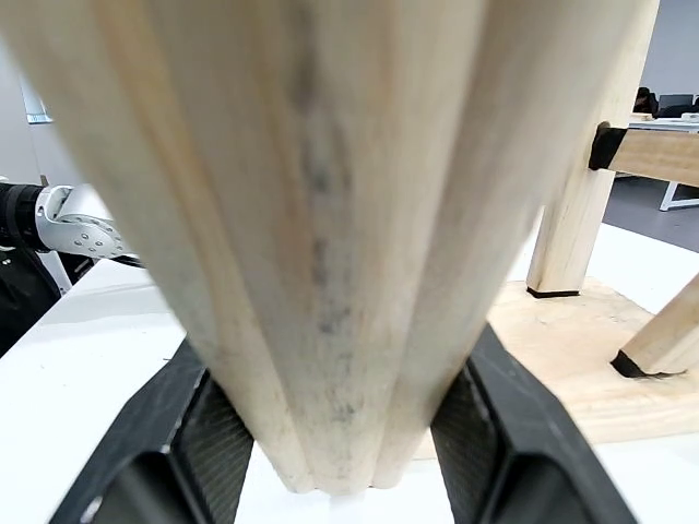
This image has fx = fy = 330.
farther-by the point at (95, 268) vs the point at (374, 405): 0.355 metres
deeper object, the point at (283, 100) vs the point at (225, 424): the point at (225, 424)
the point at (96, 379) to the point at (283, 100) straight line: 0.278 metres
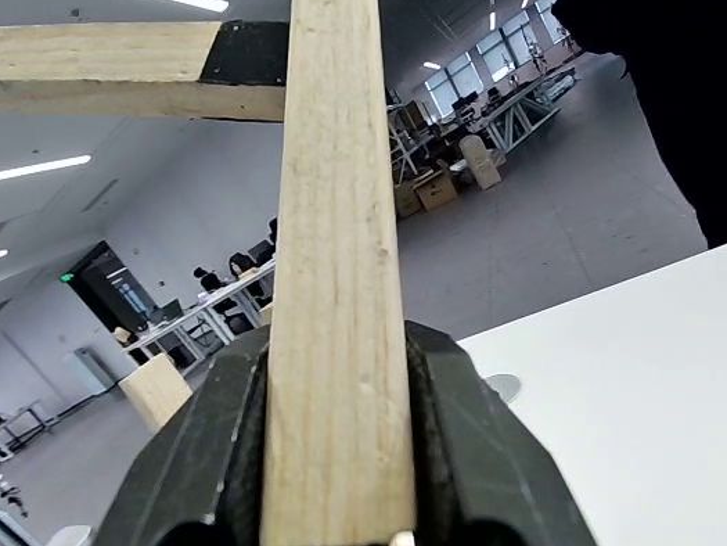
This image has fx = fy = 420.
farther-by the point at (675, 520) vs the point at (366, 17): 0.134 metres
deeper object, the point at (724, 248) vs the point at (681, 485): the point at (724, 248)
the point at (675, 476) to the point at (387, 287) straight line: 0.300 metres
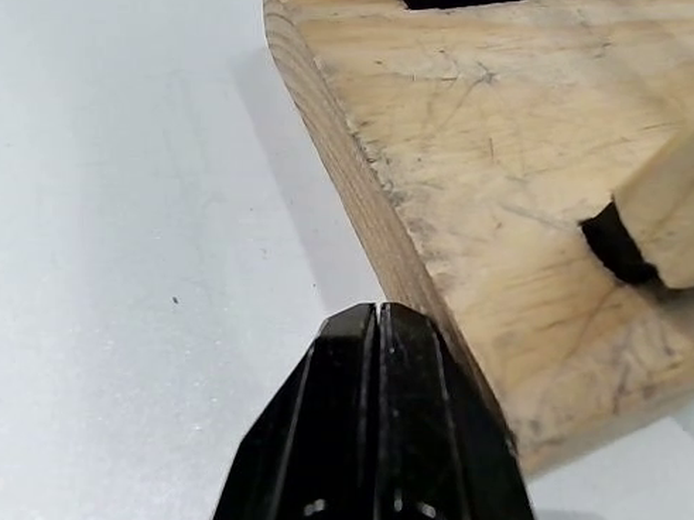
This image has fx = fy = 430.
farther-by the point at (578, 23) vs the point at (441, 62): 0.020 metres
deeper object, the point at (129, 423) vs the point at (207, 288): the point at (207, 288)
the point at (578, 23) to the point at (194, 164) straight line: 0.138 metres
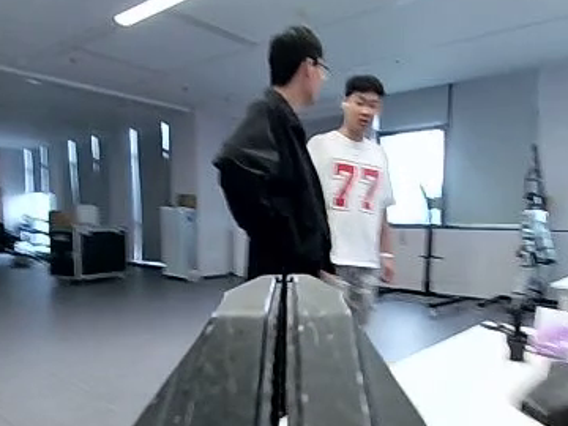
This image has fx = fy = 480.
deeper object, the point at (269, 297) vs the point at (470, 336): the point at (470, 336)
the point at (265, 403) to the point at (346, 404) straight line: 0.010 metres
